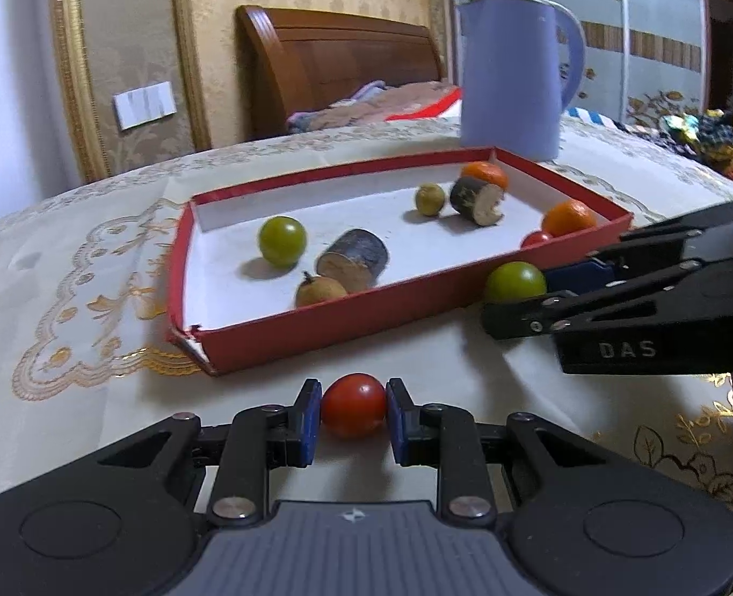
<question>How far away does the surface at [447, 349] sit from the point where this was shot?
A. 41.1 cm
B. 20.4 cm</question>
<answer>B</answer>
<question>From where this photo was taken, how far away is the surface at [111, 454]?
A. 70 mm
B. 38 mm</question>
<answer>A</answer>
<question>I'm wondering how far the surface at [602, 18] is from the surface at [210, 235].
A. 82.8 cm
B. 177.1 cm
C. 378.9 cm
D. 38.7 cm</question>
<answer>C</answer>
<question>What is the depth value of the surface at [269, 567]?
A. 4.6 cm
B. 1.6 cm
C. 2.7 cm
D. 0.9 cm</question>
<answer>A</answer>
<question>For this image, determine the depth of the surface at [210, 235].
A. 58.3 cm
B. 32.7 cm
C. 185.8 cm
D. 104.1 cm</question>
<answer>B</answer>
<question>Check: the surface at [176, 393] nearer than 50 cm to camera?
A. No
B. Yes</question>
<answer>B</answer>
